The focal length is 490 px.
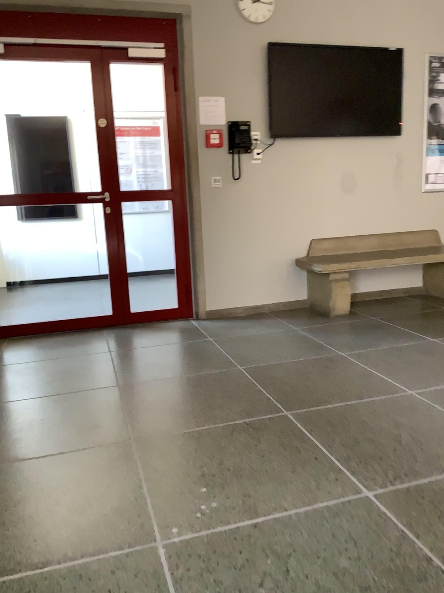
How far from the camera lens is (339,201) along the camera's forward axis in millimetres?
4469

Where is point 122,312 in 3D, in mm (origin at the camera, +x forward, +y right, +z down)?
(4062, -812, 187)

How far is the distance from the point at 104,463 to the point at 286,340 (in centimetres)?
182

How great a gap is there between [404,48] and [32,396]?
4.09 m

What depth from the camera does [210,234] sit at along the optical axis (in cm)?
418

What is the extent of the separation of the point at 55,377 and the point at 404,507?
2.07 metres

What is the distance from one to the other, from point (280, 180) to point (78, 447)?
2.94 meters

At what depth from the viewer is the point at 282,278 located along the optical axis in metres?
4.43

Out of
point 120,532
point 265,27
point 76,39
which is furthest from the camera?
point 265,27

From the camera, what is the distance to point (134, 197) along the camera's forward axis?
4.12 metres

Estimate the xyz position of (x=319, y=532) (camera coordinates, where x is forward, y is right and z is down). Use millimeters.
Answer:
(1493, 297, 735)

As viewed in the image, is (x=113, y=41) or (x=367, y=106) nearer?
(x=113, y=41)

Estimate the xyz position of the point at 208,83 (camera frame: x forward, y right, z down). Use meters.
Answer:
(3.97, -0.10, -1.66)

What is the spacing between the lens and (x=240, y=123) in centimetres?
409

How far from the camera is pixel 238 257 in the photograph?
14.0ft

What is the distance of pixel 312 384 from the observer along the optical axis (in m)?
2.65

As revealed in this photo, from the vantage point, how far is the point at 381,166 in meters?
4.52

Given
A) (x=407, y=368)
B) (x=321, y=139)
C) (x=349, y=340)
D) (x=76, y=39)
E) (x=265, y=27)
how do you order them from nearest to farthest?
(x=407, y=368) → (x=349, y=340) → (x=76, y=39) → (x=265, y=27) → (x=321, y=139)

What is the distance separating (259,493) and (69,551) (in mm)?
633

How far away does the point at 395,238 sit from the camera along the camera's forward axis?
4621 millimetres

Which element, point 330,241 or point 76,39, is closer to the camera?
point 76,39

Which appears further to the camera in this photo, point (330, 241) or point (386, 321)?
point (330, 241)

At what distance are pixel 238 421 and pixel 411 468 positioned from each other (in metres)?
0.76
